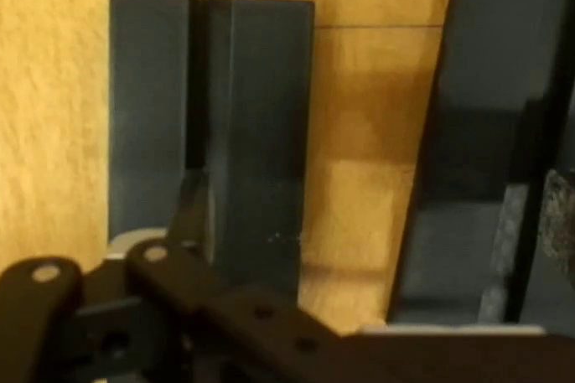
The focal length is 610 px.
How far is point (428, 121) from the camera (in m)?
0.193
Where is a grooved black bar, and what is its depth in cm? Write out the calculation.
Position in the image: (479, 150)
Edge pixels: (433, 85), (541, 106)
Size in the image = sqrt((541 - 433)^2 + (106 - 85)^2) = 110 px
Actual size ≈ 3.4 cm
Depth = focal length * actual size / size in the image = 610 * 3.4 / 110 = 18.9 cm
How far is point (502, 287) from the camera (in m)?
0.201
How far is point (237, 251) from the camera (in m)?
0.200
